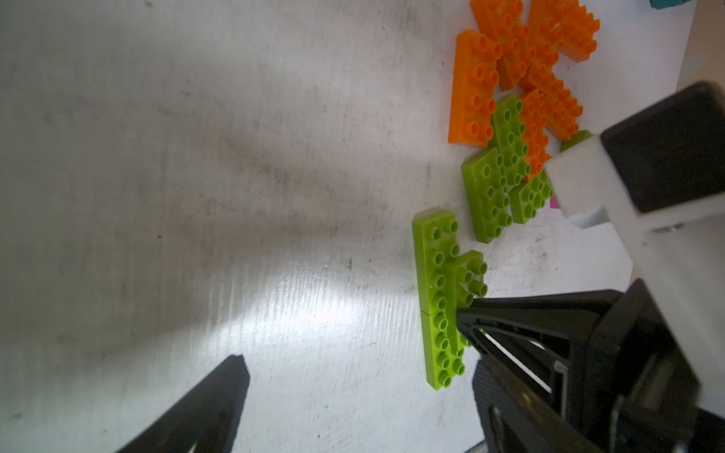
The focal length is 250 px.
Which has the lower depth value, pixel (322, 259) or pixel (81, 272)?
Pixel (81, 272)

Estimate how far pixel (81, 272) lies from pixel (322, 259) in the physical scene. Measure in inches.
3.6 in

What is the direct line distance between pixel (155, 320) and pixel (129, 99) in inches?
3.1 in

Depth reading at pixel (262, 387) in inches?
5.1 in

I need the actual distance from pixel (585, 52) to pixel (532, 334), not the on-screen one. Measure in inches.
9.9 in

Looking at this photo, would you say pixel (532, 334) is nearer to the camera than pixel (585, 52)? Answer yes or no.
Yes

